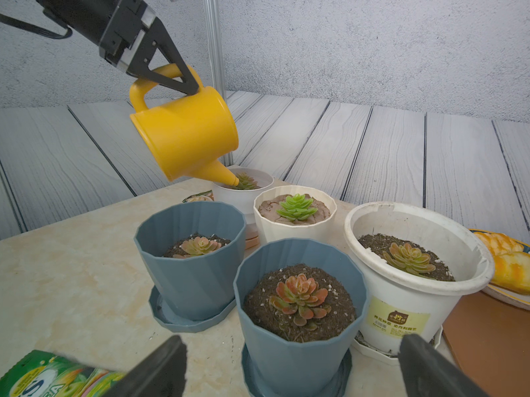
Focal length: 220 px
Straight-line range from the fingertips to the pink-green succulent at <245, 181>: 0.390 meters.
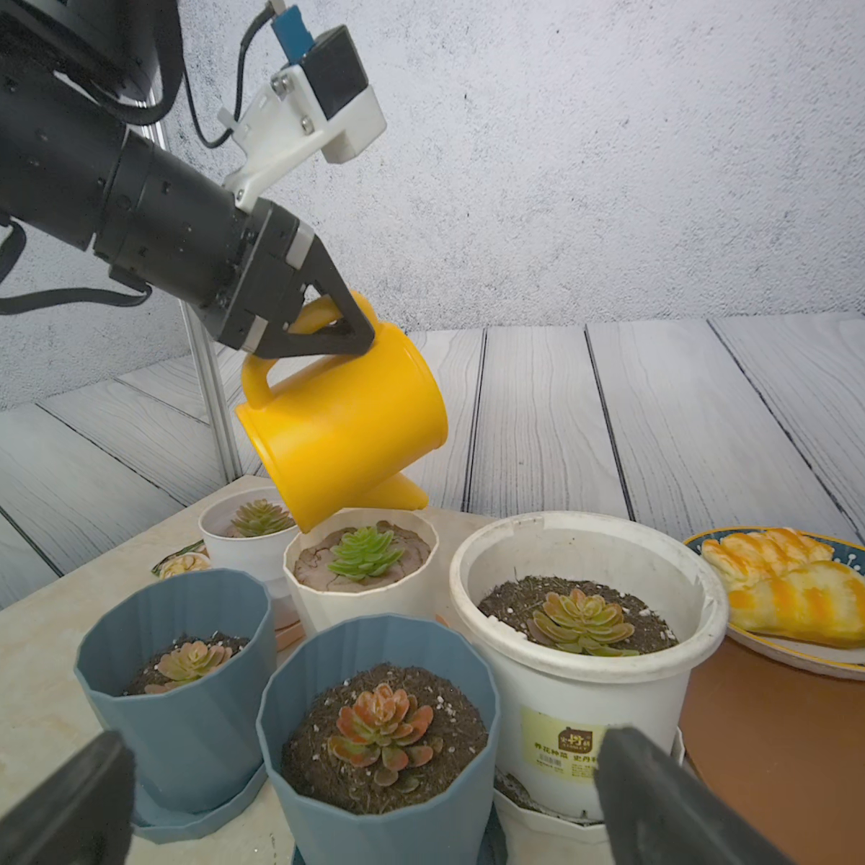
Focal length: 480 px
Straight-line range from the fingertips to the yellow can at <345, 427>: 0.220 meters.
